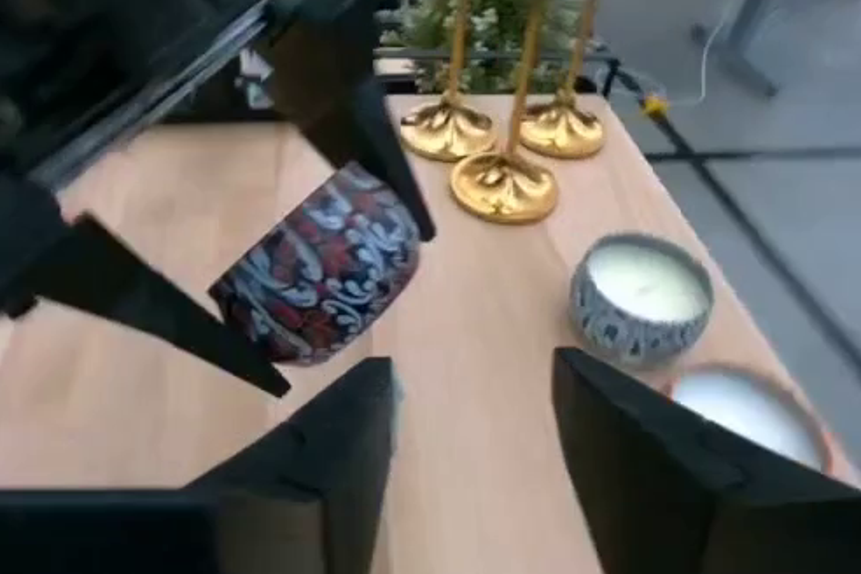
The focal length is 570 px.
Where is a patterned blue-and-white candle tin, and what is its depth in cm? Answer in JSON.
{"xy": [643, 291], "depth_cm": 25.4}
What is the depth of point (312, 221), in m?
0.139
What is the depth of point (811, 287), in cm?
171.7
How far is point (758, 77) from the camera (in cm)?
266.7
